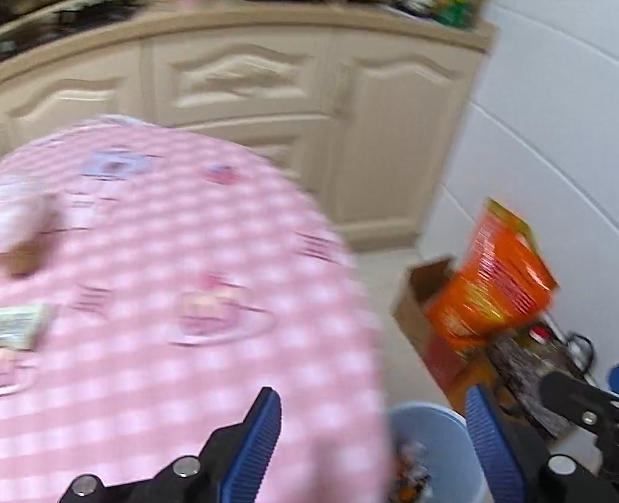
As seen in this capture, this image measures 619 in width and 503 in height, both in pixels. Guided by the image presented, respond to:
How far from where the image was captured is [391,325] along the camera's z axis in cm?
108.4

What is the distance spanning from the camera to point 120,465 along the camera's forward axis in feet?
0.460

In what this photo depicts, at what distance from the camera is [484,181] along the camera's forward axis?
3.040 feet

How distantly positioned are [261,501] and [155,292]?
0.452 ft

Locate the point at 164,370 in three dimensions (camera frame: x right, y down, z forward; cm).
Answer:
(-7.9, 6.0, 18.0)

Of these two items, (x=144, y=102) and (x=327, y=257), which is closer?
(x=327, y=257)

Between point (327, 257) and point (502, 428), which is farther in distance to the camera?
point (327, 257)

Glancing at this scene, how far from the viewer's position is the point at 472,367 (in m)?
0.769

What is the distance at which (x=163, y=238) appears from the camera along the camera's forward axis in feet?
0.829

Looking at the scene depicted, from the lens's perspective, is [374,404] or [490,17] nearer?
[374,404]

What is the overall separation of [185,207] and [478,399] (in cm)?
24.7

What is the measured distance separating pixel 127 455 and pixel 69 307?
0.359 ft

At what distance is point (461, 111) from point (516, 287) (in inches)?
20.42

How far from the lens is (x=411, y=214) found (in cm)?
120.6

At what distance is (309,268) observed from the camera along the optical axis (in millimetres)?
239

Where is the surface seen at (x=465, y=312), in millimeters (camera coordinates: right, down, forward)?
(393, 152, 873)

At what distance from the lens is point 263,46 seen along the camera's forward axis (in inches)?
27.68

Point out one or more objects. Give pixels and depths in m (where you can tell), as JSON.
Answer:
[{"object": "crumpled tissue", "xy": [10, 227]}, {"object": "pink checked table", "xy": [157, 378], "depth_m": 0.177}, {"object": "green-white wrapper", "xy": [6, 327]}, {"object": "bin", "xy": [440, 438], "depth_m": 0.660}]
